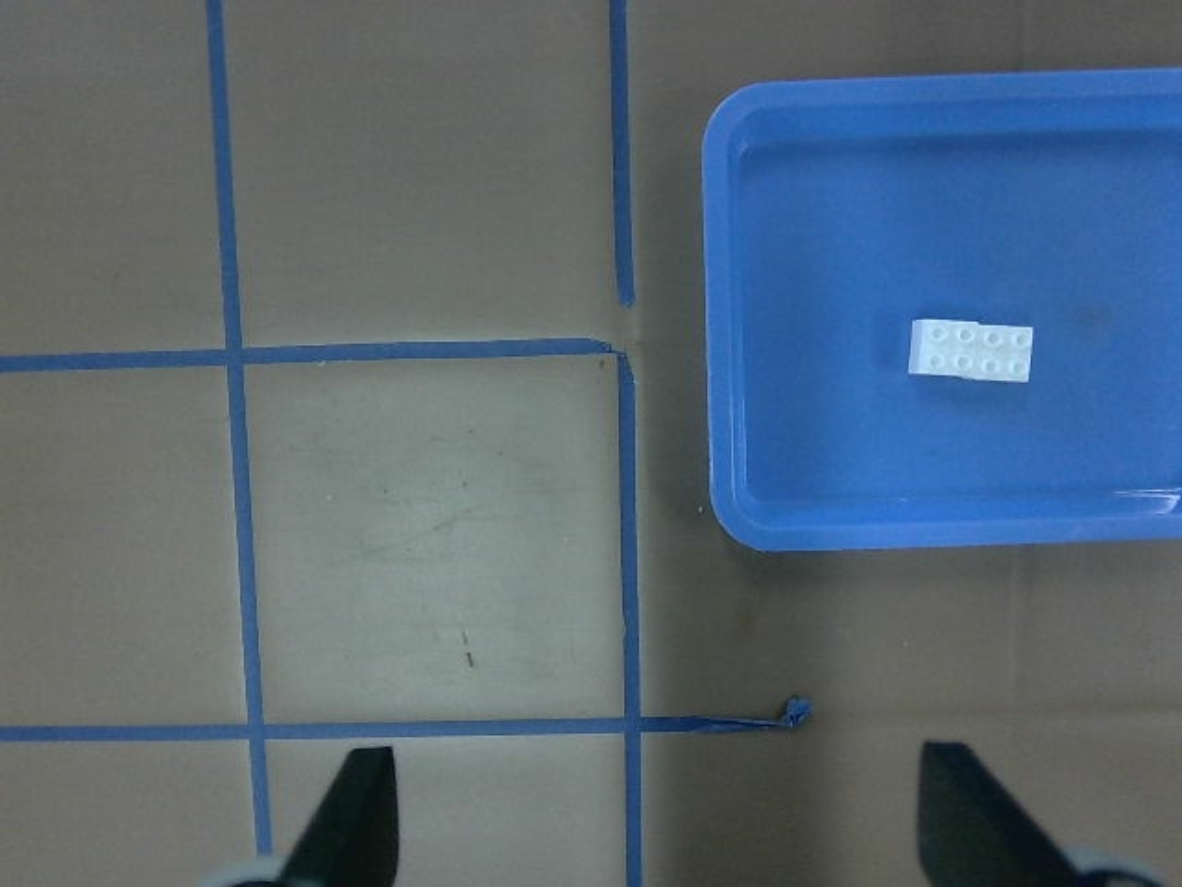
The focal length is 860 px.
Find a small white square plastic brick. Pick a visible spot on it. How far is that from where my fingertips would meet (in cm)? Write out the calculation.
Where the fingertips would meet: at (662, 754), depth ≈ 16.0 cm
Small white square plastic brick: at (966, 350), depth ≈ 49.8 cm
Forward = object depth - fingertip depth = 49.8 - 16.0 = 33.8 cm
Right of the fingertips ≈ 20.3 cm
Down from the fingertips ≈ -11.4 cm
Distance = √(forward² + right² + down²) = √(33.8² + 20.3² + (-11.4)²) = 41.0 cm
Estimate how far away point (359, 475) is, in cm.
53.3
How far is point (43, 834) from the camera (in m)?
0.56
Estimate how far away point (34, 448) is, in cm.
53.5
